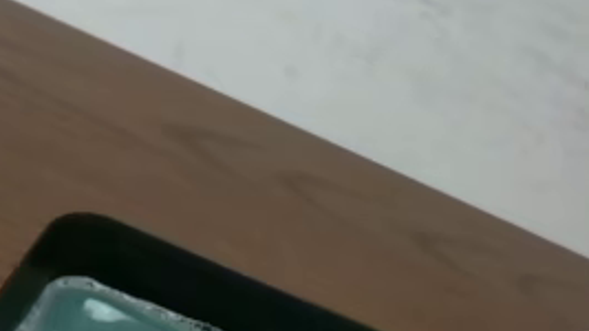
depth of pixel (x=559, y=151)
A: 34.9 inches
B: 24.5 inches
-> B
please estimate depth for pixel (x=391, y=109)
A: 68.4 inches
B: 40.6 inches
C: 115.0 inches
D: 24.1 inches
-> D
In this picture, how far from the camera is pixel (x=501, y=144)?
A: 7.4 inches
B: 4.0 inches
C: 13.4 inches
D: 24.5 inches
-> D
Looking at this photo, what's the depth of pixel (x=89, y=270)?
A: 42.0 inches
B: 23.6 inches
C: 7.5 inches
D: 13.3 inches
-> D
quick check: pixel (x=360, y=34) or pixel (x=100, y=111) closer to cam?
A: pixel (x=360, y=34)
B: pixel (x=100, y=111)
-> B
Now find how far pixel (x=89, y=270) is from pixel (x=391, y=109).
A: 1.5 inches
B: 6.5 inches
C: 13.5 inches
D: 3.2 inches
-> C
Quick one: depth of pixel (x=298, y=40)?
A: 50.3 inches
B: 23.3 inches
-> B
